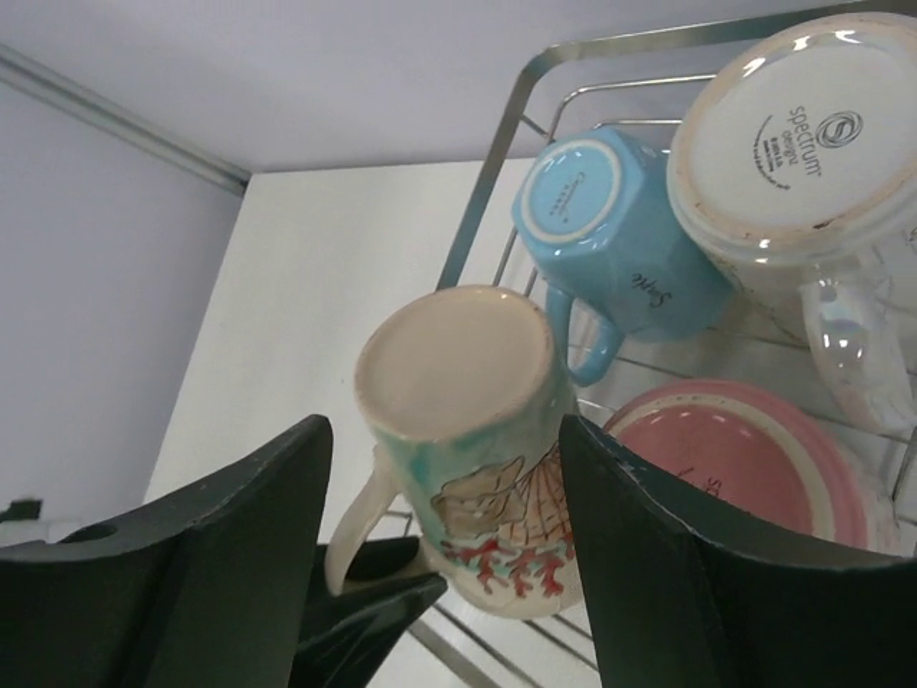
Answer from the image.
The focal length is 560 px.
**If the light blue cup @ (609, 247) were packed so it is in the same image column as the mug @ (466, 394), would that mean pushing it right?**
no

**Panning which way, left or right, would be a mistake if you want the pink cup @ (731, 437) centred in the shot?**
left

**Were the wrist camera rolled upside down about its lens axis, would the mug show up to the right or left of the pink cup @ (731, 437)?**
right

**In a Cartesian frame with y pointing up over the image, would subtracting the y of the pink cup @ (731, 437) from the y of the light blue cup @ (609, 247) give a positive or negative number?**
positive

